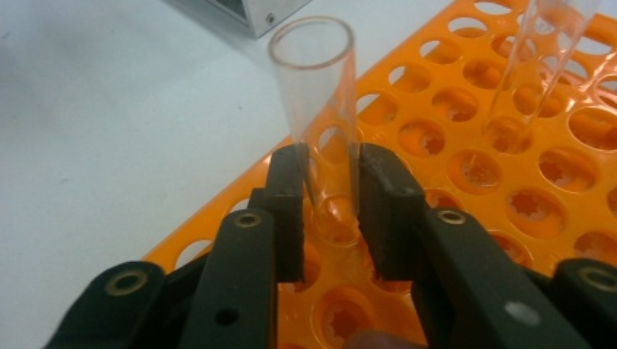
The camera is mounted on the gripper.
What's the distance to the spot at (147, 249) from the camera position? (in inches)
6.3 inches
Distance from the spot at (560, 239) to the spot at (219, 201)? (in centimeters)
11.3 centimeters
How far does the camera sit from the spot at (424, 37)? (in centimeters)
14.8 centimeters
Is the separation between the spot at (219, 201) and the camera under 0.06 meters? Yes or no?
no
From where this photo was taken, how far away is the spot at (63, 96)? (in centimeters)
22.3 centimeters
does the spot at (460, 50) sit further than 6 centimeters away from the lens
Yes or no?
yes
